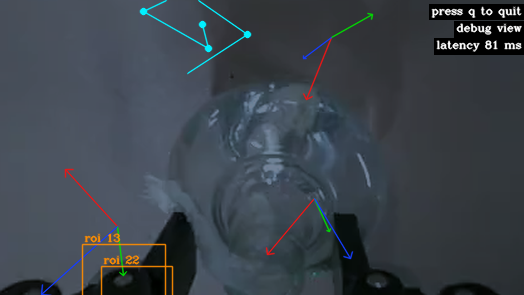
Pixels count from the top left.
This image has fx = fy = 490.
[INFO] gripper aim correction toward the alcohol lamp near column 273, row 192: 0.2 centimeters right / 1.3 centimeters up
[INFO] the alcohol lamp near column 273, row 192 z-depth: 15.8 centimeters
